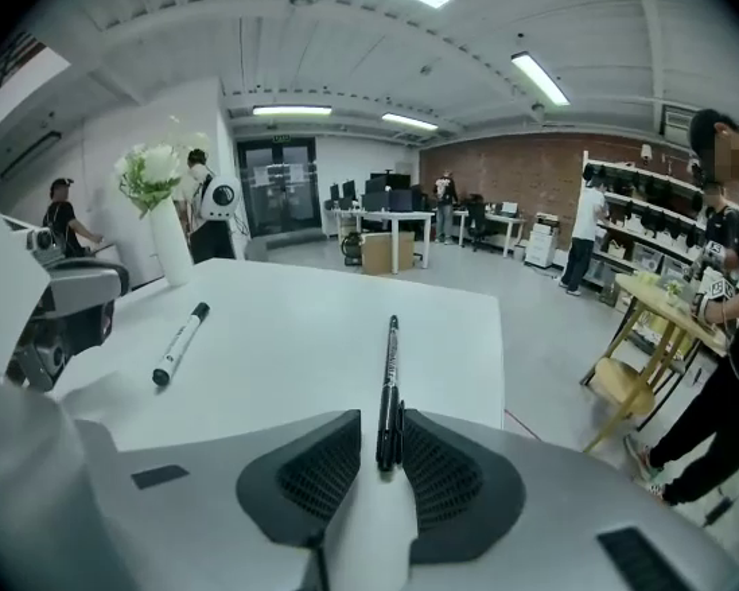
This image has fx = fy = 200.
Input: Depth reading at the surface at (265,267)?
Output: Around 0.42m.
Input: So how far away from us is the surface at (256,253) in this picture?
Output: About 3.13m.
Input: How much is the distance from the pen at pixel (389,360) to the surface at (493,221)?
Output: Roughly 4.46m.
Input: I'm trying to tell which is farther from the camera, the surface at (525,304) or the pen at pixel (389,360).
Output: That's the surface at (525,304).
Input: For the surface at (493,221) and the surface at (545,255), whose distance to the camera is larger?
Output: The surface at (493,221) is further away.
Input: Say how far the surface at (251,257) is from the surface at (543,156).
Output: Looks like 5.29m.
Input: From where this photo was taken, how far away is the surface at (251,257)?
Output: About 3.09m.
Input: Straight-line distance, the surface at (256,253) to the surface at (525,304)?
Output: Roughly 3.79m.
